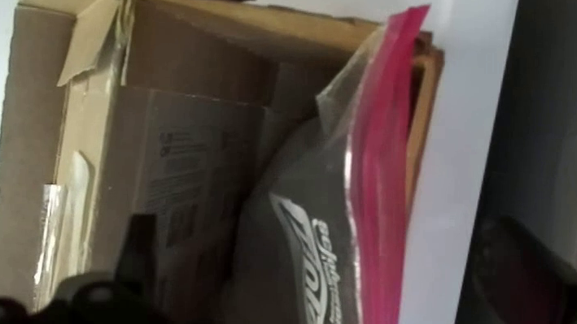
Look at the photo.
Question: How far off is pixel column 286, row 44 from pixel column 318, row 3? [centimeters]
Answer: around 15.5 cm

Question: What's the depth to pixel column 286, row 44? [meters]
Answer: around 0.256 m

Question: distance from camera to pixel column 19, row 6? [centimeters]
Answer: around 26.7 cm

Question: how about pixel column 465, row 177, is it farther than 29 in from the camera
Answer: nope

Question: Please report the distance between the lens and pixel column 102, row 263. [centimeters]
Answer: around 21.9 cm

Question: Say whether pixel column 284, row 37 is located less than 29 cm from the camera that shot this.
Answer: yep

